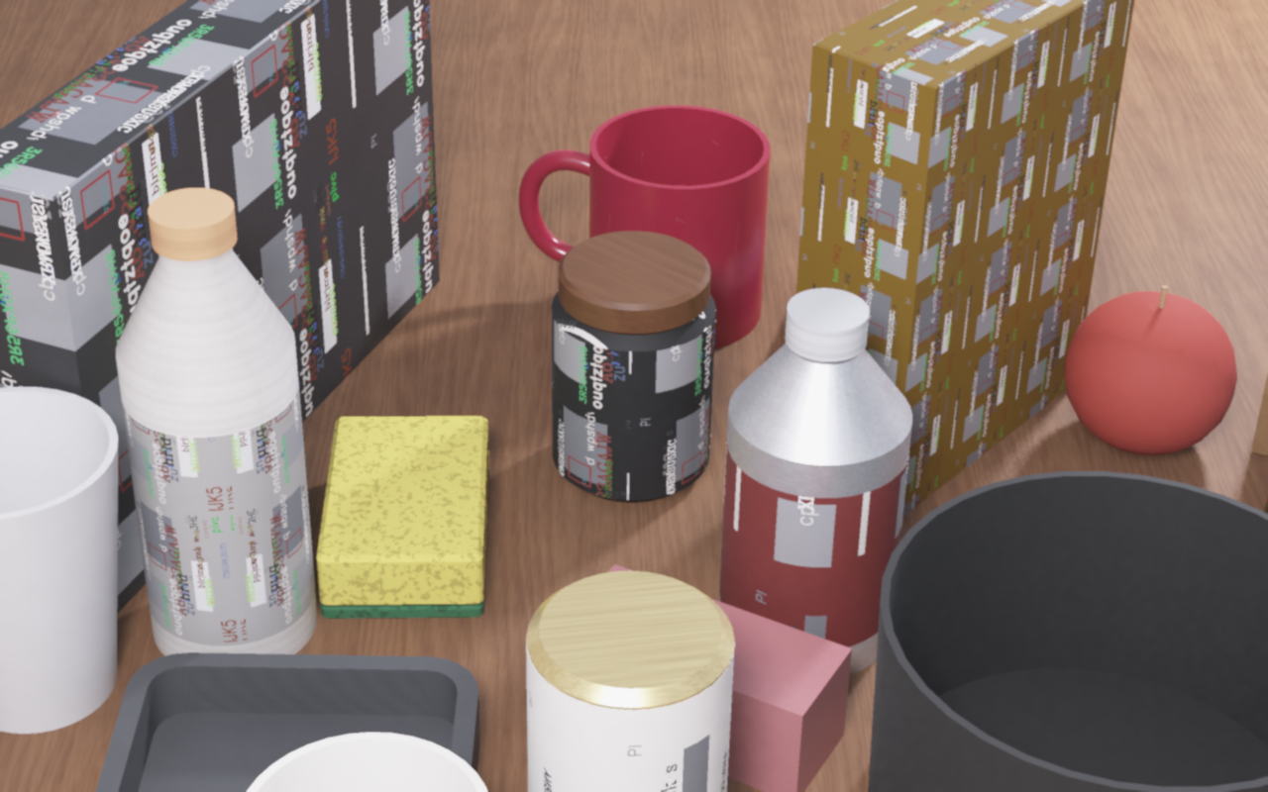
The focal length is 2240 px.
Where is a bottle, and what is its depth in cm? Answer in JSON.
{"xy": [215, 443], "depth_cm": 80.8}
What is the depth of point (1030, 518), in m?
0.833
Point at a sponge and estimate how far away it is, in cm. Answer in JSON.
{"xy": [405, 519], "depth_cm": 90.2}
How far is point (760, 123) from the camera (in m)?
1.268
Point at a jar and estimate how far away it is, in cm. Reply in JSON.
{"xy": [632, 365], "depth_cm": 92.0}
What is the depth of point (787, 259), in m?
1.141
